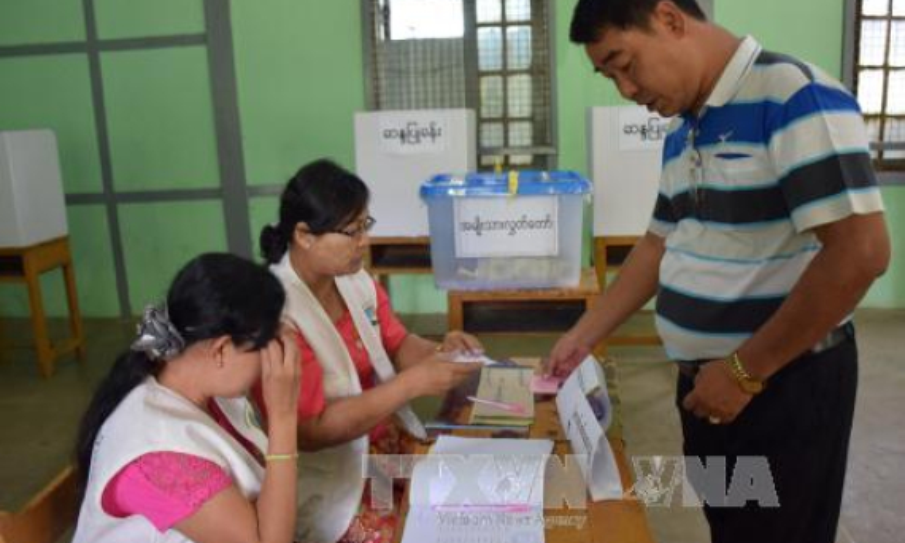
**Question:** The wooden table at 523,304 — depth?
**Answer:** 3.75 m

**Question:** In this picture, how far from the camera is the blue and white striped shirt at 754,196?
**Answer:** 2.29 m

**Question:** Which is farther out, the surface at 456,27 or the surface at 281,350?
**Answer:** the surface at 456,27

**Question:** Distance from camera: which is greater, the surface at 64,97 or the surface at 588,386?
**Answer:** the surface at 64,97

